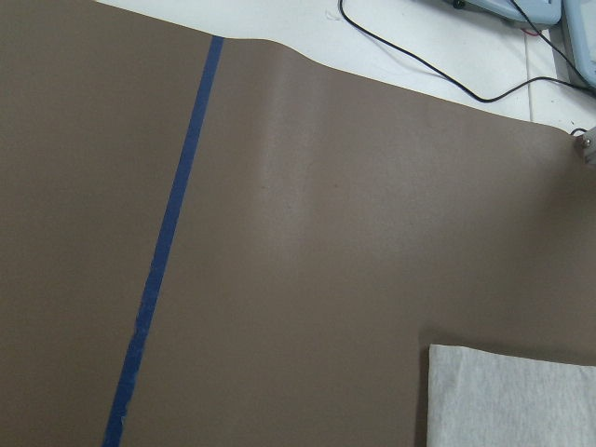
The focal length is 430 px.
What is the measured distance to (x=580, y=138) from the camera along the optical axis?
1.407ft

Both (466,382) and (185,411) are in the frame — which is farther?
(466,382)

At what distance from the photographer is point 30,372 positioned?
264 millimetres

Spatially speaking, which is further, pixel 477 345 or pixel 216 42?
pixel 216 42

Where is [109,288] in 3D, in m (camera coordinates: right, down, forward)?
(-0.127, 0.042, 0.290)

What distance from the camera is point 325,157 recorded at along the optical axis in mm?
363

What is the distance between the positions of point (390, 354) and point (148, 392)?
0.559ft

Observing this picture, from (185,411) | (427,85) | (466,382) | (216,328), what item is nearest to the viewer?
(185,411)

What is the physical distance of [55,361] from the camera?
10.58 inches

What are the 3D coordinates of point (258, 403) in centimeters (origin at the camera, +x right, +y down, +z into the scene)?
(-2.7, 11.9, 28.9)

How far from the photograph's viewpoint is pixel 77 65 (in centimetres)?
33.7

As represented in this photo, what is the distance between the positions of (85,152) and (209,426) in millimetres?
211

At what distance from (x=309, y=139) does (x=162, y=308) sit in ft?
0.59

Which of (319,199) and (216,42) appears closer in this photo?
(319,199)

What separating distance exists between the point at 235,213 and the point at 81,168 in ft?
0.38

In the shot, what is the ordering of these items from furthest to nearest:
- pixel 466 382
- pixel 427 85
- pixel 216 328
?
pixel 427 85 > pixel 466 382 > pixel 216 328

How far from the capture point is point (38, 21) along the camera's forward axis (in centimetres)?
34.2

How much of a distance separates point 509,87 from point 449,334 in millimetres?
409

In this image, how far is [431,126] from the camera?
0.40 m

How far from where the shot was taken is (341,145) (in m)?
0.37

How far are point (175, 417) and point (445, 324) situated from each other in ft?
0.68

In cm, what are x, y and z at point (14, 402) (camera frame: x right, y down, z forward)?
(-17.0, 10.6, 25.7)

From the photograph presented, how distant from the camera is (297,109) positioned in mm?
372
